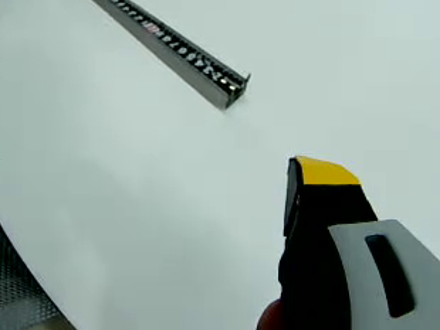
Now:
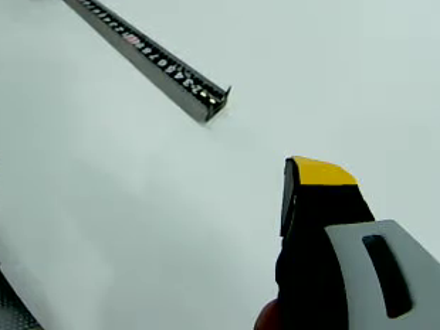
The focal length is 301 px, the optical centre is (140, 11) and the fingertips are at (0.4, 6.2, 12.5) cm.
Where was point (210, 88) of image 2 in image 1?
[230, 75]
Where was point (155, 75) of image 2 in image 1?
[176, 63]
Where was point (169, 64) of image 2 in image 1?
[189, 52]
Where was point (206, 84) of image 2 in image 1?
[226, 71]
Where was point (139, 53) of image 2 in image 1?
[160, 41]
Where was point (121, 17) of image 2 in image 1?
[139, 6]
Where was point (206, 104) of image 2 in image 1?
[227, 90]
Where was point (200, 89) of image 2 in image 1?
[221, 77]
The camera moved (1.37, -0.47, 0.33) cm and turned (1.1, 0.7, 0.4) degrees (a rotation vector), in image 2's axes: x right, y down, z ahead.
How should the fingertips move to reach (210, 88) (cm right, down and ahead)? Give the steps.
Same point in image 1: (230, 75)
Lens distortion: small
With the camera's turn undone = (230, 75) rotated by (-1.1, -0.7, -0.4) degrees = (227, 80)
Shift in x = 227 - 210 = 17 px
Pixels from centre = 227 - 140 = 87 px
Depth = (focal length * move right - pixels from centre * move ahead) / shift = (301 * 1.37 - 87 * 0.33) / 17 = (412.37 - 28.71) / 17 = 383.66 / 17 = 22.6 cm
Right of the camera ~ 5.4 cm
Down from the camera ~ 6.0 cm
Offset = (right, down, depth) - fingertips = (5.4, 6.0, 22.6) - (0.4, 6.2, 12.5) = (5.0, -0.2, 10.1) cm
Would the fingertips close on that exact spot? no
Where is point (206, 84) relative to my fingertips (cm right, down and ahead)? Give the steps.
Same point in image 1: (226, 71)
Lens distortion: small
With the camera's turn undone = (226, 71) rotated by (-1.1, -0.7, -0.4) degrees = (223, 76)
Shift in x = 223 - 206 = 17 px
Pixels from centre = 223 - 140 = 83 px
Depth = (focal length * move right - pixels from centre * move ahead) / shift = (301 * 1.37 - 83 * 0.33) / 17 = (412.37 - 27.39) / 17 = 384.98 / 17 = 22.6 cm
Right of the camera ~ 5.2 cm
Down from the camera ~ 5.7 cm
Offset = (right, down, depth) - fingertips = (5.2, 5.7, 22.6) - (0.4, 6.2, 12.5) = (4.8, -0.5, 10.1) cm
Would the fingertips close on that exact spot? no
